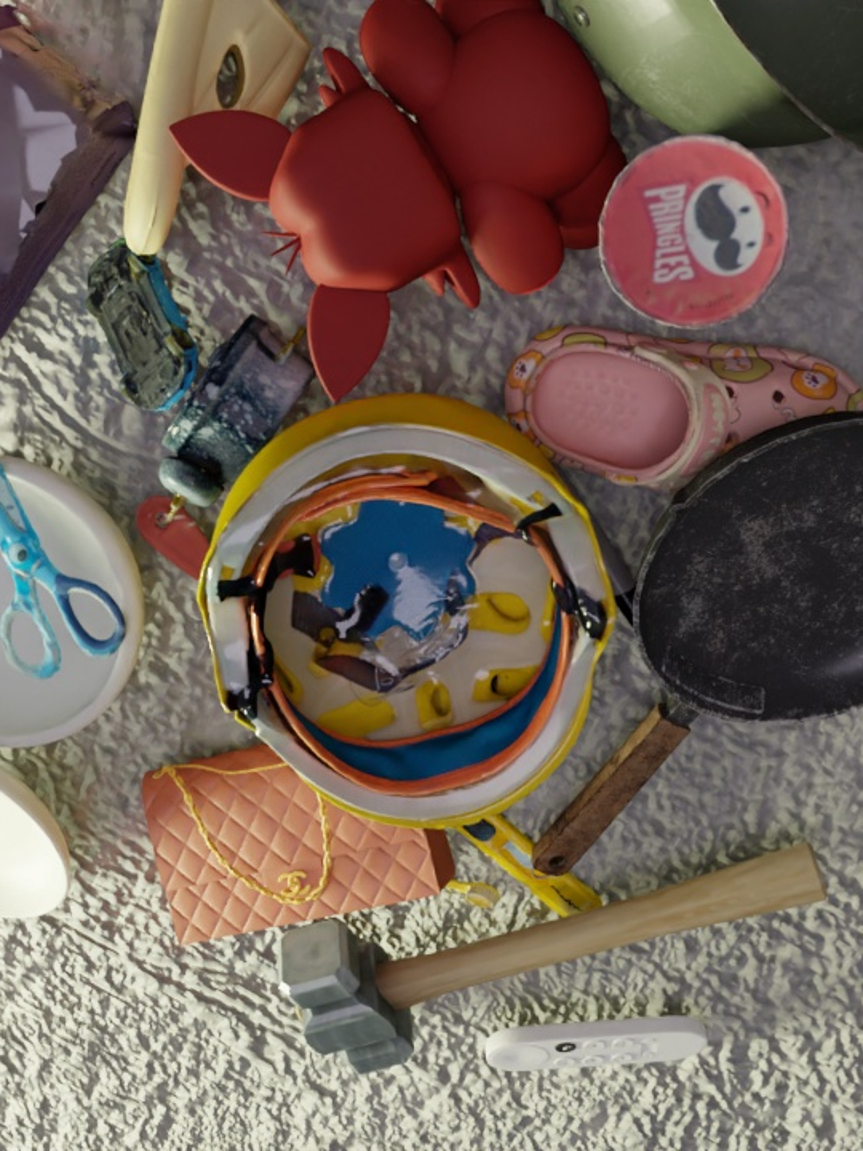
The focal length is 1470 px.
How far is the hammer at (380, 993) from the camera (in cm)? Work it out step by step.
Edge pixels: (282, 983), (823, 893)
True size parallel to the image plane ≈ 32.6 cm
Apparent size = √((823 − 282)² + (983 − 893)²) = 548 px
Depth = focal length × true size ÷ apparent size = 1470 × 32.6 ÷ 548 = 87.4 cm
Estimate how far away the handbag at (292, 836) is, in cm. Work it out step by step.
Edge pixels: (163, 897), (449, 840)
True size parallel to the image plane ≈ 17.6 cm
Apparent size = √((449 − 163)² + (897 − 840)²) = 292 px
Depth = focal length × true size ÷ apparent size = 1470 × 17.6 ÷ 292 = 88.6 cm
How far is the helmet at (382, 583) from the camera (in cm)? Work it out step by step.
Edge pixels: (415, 393), (415, 827)
True size parallel to the image plane ≈ 23.6 cm
Apparent size = 827 − 393 = 434 px
Depth = focal length × true size ÷ apparent size = 1470 × 23.6 ÷ 434 = 79.9 cm
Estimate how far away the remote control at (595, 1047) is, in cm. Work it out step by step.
Edge pixels: (482, 1051), (710, 1036)
True size parallel to the image plane ≈ 14.1 cm
Apparent size = √((710 − 482)² + (1051 − 1036)²) = 228 px
Depth = focal length × true size ÷ apparent size = 1470 × 14.1 ÷ 228 = 90.9 cm
